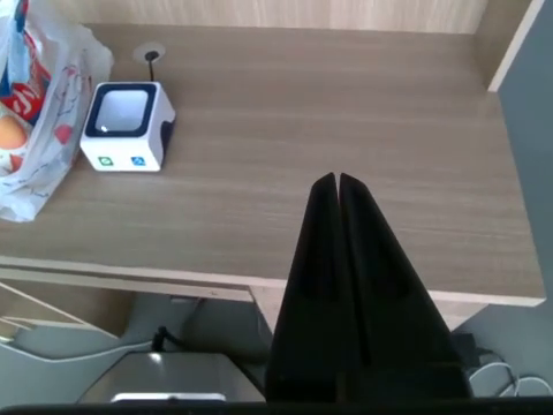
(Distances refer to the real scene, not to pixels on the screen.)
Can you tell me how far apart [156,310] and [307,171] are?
816 mm

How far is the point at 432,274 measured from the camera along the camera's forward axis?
0.443 metres

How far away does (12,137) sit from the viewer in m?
0.480

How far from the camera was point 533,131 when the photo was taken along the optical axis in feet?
4.824

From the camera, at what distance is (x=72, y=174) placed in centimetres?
54.2

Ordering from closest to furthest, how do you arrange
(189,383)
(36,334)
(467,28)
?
(467,28)
(189,383)
(36,334)

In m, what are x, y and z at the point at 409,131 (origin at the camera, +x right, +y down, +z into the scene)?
(0.199, -0.112, 0.546)

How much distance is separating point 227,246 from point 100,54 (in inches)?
16.97

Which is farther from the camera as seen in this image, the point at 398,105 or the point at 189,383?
the point at 189,383

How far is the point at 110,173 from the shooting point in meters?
0.539

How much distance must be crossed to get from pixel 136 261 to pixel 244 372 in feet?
2.141

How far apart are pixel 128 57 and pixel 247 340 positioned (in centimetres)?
76.9

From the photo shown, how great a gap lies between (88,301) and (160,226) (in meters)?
0.668

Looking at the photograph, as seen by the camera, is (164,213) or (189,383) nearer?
(164,213)

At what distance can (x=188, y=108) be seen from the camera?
1.959 feet

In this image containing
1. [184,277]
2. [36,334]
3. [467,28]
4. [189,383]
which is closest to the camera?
[184,277]

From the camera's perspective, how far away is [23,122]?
19.24 inches

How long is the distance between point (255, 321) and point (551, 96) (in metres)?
1.584

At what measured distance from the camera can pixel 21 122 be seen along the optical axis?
486 millimetres

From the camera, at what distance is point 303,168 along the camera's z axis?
52.4 centimetres

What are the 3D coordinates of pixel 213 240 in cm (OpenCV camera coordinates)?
(-7.6, 4.1, 47.4)

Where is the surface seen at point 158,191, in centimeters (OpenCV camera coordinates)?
(-15.6, -2.1, 51.6)
